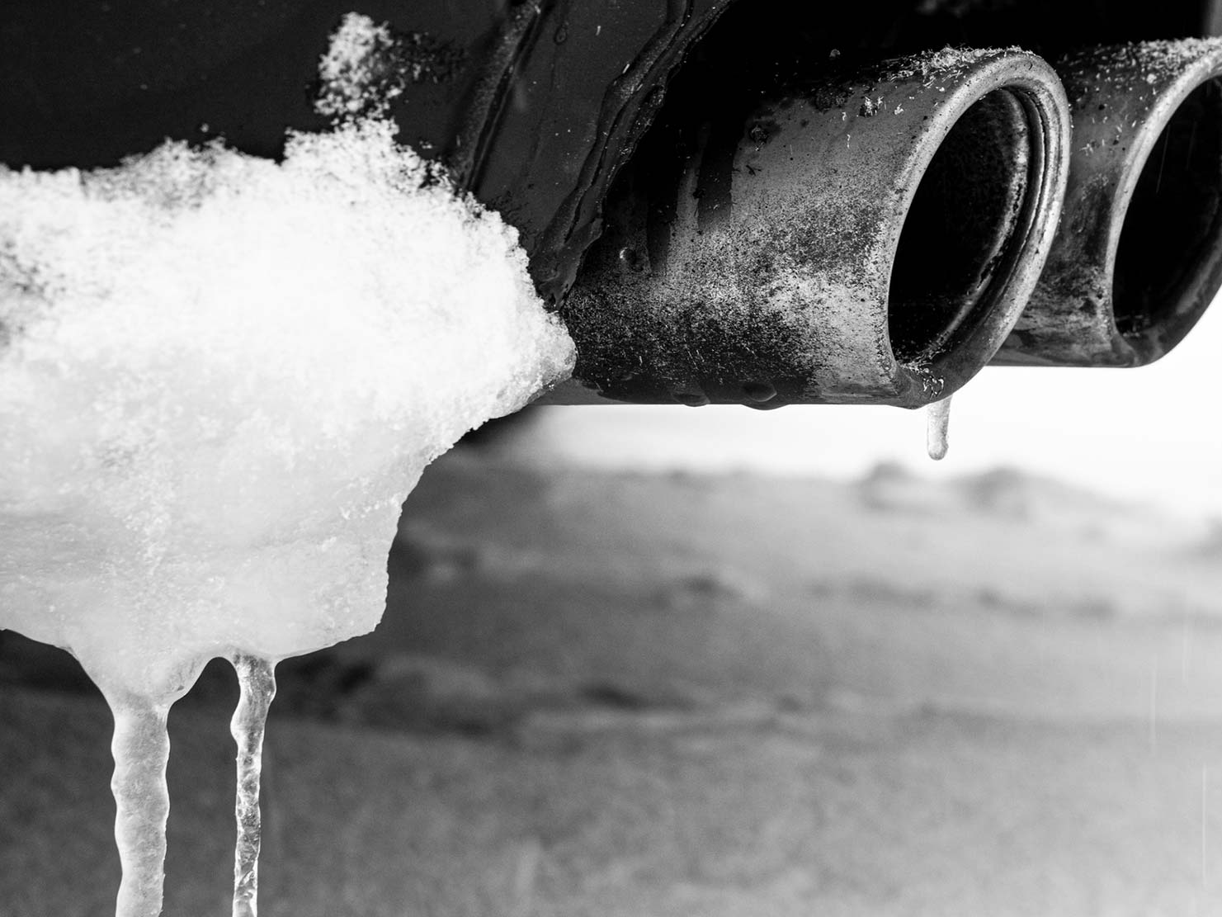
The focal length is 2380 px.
object width the exhaust pipe at x=832, y=243 (m): 0.069
lens-to-second exhaust tip at x=1148, y=200 distance (m): 0.622
max dimension of the exhaust tip opening at x=964, y=227 (m): 0.064
depth of the exhaust pipe at x=832, y=243 (m): 0.473
